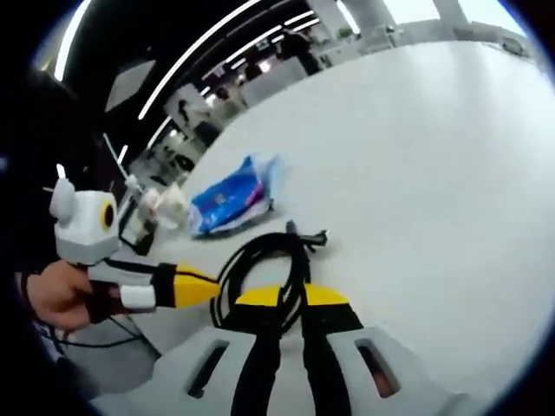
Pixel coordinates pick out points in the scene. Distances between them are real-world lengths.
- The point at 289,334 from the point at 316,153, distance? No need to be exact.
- Straight line: 235 millimeters.
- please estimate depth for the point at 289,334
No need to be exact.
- Maybe 120 millimeters.
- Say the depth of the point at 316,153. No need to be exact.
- About 267 millimeters from the camera.
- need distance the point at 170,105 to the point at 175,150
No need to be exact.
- Just about 1143 millimeters.
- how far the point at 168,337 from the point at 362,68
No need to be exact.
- Estimated: 878 millimeters.
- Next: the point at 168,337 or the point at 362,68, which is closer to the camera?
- The point at 168,337 is closer to the camera.
